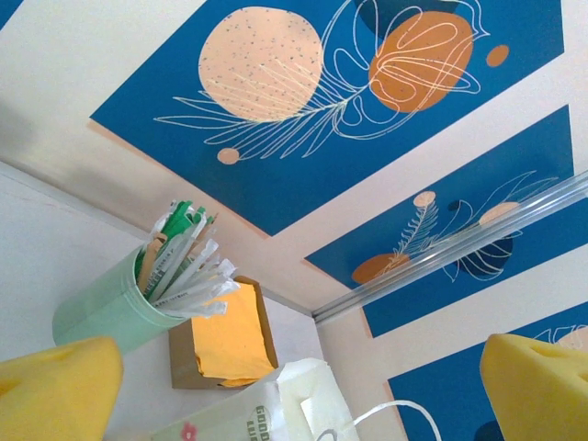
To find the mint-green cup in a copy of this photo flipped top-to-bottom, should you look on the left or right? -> left
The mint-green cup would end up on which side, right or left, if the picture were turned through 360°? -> left
